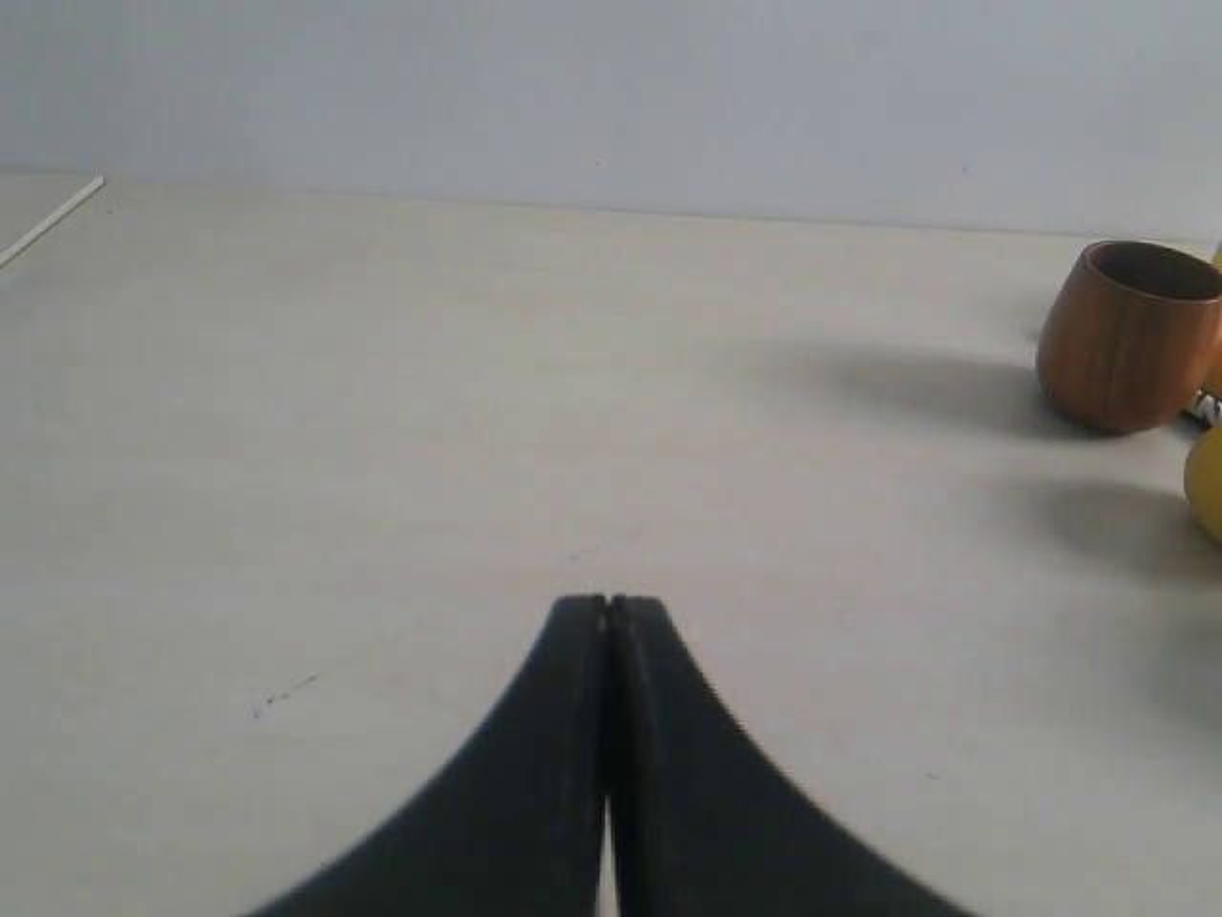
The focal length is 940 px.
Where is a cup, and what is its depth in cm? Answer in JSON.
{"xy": [1131, 329], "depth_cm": 42.7}
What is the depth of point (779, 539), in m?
0.392
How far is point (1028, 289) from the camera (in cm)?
58.8
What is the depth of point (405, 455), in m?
0.428
